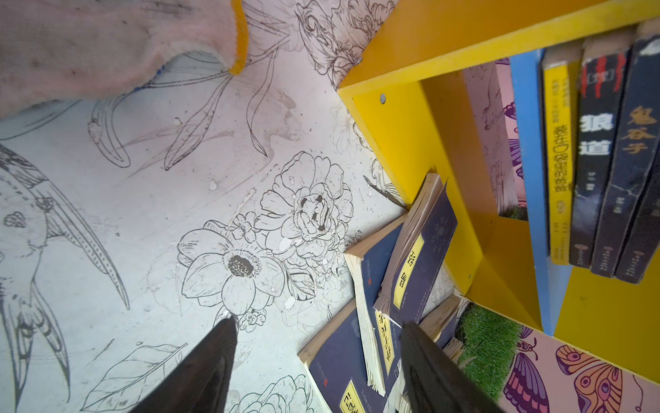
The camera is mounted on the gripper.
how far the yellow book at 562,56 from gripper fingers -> around 6.6 inches
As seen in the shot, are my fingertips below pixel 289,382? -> no
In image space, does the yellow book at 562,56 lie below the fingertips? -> no
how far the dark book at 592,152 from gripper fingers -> around 7.1 inches
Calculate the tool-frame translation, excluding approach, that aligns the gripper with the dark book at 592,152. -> right: 6.2 inches, up: 2.0 inches
